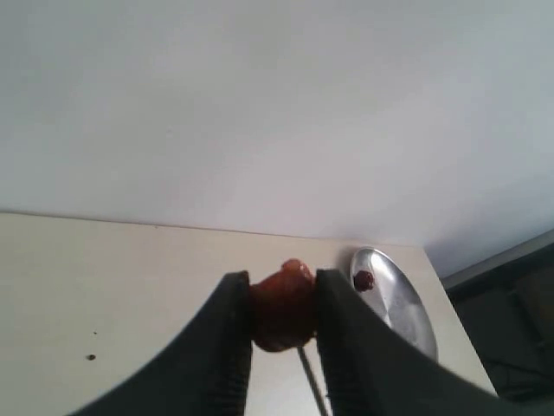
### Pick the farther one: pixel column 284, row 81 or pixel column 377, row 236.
Pixel column 377, row 236.

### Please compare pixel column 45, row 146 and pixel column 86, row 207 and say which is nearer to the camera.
Pixel column 45, row 146.

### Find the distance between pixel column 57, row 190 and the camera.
About 310 mm.

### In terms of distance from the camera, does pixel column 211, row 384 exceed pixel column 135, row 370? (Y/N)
N.

